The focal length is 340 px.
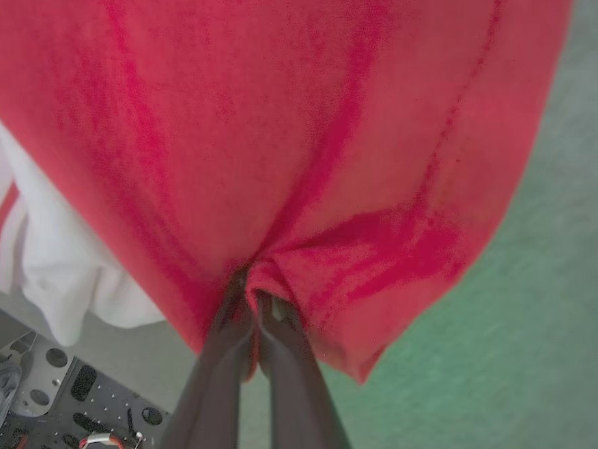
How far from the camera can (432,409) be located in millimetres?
119

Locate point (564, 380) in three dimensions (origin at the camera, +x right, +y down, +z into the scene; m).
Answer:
(0.076, 0.045, 0.108)

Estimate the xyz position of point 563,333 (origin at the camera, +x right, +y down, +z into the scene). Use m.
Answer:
(0.073, 0.030, 0.103)

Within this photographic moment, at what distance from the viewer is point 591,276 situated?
98mm

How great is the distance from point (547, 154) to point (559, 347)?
2.22 inches

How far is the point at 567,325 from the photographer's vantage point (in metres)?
0.103

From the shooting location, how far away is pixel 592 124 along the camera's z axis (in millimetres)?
81

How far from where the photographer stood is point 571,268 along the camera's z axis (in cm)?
9.8

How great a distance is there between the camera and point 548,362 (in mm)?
107

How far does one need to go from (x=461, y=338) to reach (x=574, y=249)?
0.038 meters

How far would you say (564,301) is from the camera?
3.97 inches

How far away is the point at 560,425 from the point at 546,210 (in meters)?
0.070

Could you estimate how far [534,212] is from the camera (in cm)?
9.3

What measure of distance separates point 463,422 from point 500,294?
0.156ft

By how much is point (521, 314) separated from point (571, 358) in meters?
0.019

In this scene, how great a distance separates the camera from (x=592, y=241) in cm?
9.5

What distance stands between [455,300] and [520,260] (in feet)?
0.064

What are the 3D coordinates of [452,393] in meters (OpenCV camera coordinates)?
(0.048, 0.054, 0.116)
